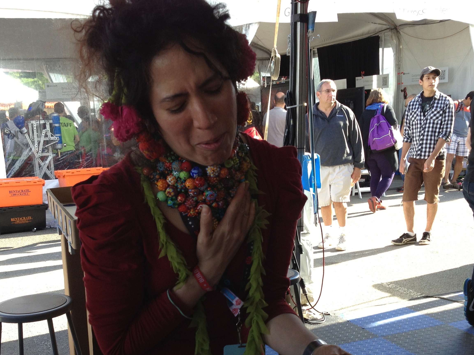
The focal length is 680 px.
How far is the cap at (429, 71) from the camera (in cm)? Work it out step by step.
Opposite edges: (419, 75), (440, 71)
Actual span ≈ 21.3 cm
Span in pixels = sqrt((440 - 419)^2 + (75 - 71)^2) = 21 px
Depth = focal length * actual span / span in pixels = 680 * 21.3 / 21 = 689.7 cm
